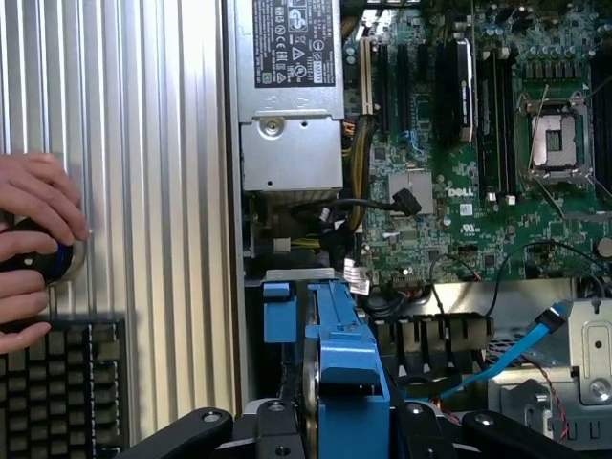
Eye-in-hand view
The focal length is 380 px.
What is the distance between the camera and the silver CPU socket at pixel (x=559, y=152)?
39.0 cm
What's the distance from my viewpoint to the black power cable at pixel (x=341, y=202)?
29.6 cm
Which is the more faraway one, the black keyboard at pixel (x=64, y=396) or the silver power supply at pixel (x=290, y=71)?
the black keyboard
